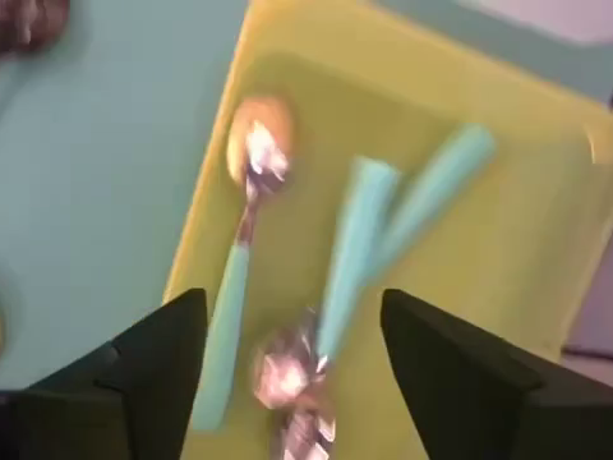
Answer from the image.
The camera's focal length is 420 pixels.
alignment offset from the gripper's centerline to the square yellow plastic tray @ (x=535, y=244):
13.8cm right, then 2.5cm down
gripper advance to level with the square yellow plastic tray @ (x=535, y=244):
10.8cm
